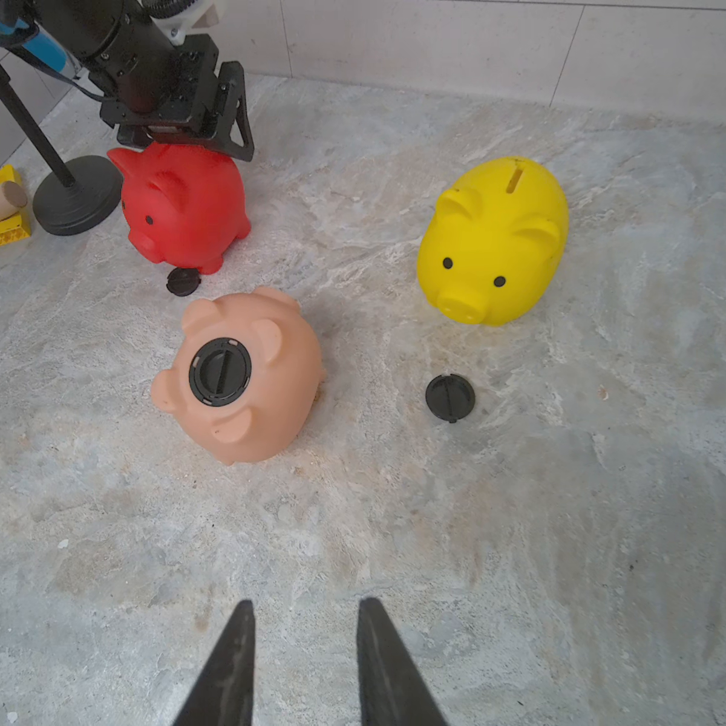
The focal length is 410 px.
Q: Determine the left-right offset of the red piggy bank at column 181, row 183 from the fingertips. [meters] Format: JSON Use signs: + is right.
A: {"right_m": -0.11}
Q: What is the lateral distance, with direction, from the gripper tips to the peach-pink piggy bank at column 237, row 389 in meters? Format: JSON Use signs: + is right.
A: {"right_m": -0.05}
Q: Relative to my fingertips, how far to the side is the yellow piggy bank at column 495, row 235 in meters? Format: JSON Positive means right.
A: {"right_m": 0.12}
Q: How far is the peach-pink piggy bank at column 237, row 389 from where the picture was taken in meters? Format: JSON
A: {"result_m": 0.26}
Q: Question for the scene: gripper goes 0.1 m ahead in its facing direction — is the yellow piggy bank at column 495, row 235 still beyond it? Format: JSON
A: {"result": true}
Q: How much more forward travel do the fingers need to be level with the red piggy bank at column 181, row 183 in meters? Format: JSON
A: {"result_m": 0.33}
